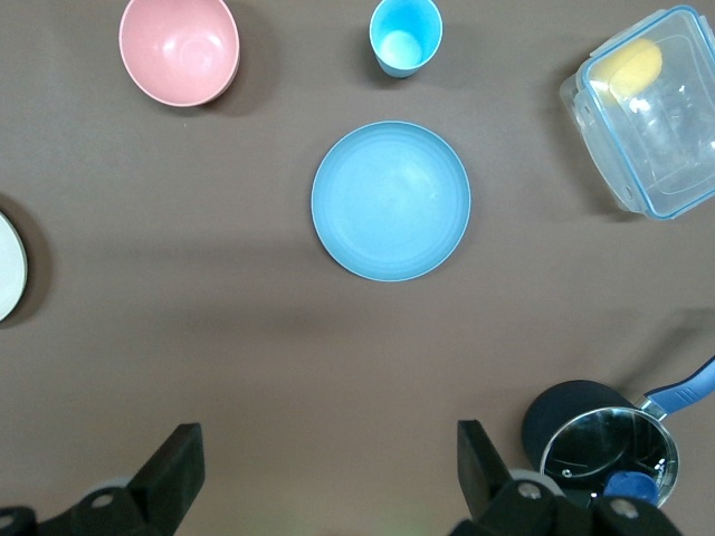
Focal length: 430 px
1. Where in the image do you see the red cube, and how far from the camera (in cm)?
I can't answer that: there isn't a red cube in the photo.
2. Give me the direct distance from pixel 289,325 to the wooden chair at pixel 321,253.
I can't see the wooden chair here.
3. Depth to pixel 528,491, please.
10.3 cm
